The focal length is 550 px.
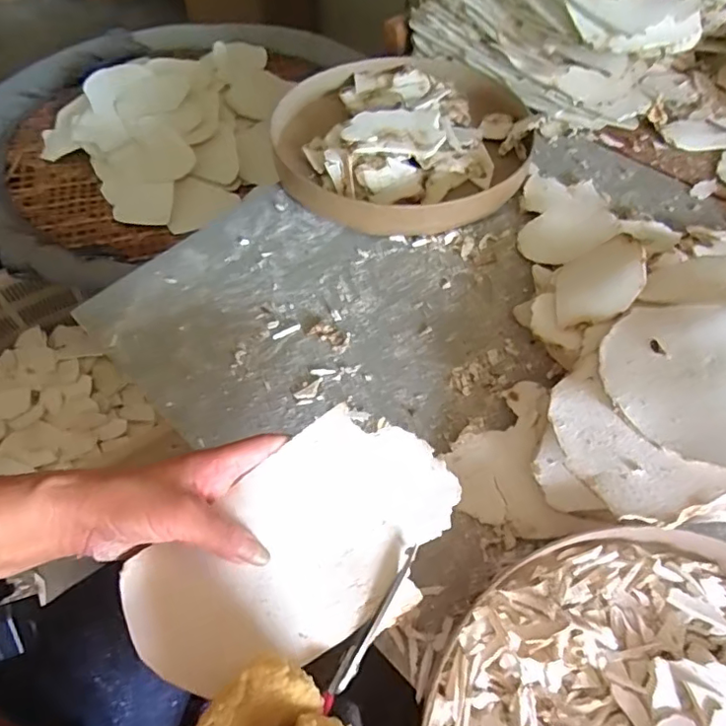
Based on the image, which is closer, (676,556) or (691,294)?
(676,556)

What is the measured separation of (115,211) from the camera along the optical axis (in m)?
1.02

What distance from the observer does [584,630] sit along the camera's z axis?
35.9 centimetres

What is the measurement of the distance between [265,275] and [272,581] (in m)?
0.32

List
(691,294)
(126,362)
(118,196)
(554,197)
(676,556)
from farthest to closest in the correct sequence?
(118,196)
(554,197)
(126,362)
(691,294)
(676,556)

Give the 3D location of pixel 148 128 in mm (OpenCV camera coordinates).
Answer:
(-408, -446, 1055)

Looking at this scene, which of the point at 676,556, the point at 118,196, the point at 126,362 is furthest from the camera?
the point at 118,196

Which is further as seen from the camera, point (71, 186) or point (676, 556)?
point (71, 186)

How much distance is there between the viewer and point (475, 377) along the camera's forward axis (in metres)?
0.49

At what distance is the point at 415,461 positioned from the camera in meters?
0.37

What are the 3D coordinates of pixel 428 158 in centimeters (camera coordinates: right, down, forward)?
(7.1, -22.3, 60.4)

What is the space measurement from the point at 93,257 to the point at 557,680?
93.9cm

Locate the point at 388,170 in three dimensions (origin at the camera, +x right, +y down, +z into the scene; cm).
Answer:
(2.8, -21.1, 60.8)

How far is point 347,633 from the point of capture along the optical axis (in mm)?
320

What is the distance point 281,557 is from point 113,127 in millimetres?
1030

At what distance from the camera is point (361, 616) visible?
0.32 metres

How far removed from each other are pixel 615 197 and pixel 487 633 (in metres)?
0.48

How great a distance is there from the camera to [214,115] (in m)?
1.08

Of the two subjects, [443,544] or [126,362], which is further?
[126,362]

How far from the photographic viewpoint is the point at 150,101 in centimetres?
106.7

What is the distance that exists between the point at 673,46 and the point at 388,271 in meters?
0.40

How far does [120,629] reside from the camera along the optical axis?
0.40 m

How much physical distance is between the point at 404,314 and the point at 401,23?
499 mm
